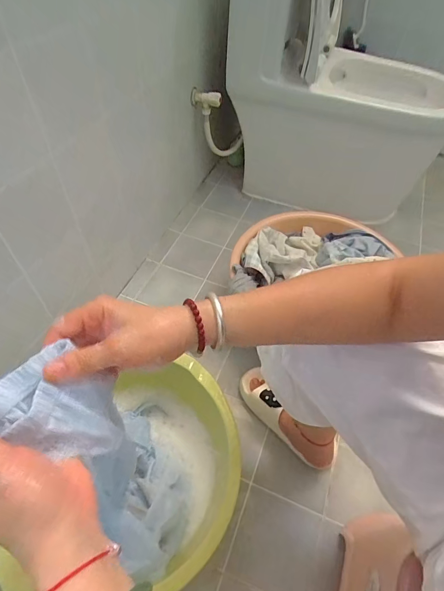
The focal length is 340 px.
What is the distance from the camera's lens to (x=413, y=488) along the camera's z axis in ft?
1.263

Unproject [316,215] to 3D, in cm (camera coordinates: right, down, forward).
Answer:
(27.6, -23.3, 97.4)

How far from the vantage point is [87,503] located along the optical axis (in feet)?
0.719

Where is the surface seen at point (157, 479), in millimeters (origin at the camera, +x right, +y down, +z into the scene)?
(-118, 336, 612)

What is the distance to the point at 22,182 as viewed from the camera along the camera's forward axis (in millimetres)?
584

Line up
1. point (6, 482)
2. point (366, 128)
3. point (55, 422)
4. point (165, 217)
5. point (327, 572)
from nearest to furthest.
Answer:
point (6, 482)
point (55, 422)
point (327, 572)
point (366, 128)
point (165, 217)

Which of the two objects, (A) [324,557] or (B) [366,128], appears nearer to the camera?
(A) [324,557]

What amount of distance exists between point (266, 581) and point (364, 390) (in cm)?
47.0

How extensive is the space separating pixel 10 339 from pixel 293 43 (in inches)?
56.03

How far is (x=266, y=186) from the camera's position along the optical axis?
140.4 centimetres

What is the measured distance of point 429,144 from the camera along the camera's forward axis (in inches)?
38.66

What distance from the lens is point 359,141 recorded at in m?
1.035

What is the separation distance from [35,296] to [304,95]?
89.4 cm

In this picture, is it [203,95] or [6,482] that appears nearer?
[6,482]

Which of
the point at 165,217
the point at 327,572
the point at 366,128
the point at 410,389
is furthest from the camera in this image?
the point at 165,217

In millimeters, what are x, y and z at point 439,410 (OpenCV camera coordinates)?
(230, 122, 355)

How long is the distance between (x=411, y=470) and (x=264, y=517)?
391mm

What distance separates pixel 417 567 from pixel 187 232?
1105 mm

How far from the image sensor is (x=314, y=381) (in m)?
0.425

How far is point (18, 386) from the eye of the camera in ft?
0.795

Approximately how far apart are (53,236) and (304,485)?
72.2 cm

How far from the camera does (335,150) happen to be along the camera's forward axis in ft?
3.614
